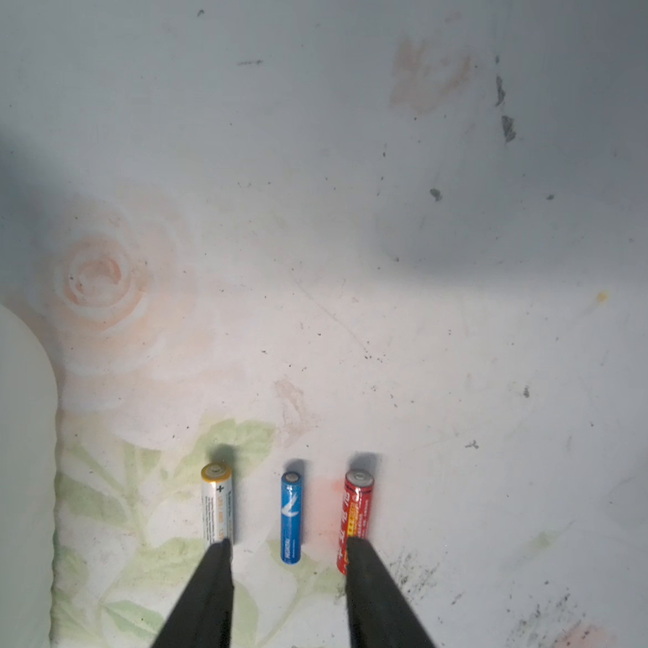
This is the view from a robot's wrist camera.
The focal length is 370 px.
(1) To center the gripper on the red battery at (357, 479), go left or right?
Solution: right
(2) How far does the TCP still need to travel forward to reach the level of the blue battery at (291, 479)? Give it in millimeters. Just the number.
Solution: 69
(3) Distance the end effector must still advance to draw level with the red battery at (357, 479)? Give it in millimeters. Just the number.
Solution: 67
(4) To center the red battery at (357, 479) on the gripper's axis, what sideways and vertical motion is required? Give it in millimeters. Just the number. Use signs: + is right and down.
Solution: [37, 45]
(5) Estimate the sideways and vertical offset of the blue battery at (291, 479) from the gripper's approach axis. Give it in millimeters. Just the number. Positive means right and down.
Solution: [6, 47]
